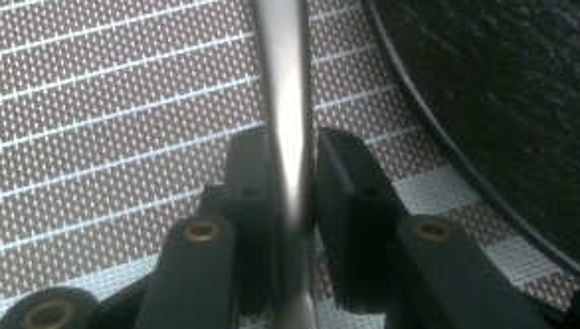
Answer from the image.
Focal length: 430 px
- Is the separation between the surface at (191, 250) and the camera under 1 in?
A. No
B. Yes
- A
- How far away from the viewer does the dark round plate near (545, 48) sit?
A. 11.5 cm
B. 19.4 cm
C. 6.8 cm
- A
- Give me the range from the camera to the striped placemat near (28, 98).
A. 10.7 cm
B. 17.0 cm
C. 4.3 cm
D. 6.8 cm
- A
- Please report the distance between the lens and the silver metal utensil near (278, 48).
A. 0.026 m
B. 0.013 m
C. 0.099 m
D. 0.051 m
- C
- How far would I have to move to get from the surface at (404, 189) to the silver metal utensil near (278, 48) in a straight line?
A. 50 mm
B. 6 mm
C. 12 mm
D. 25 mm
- A
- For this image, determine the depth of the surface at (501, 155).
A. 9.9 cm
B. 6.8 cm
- A
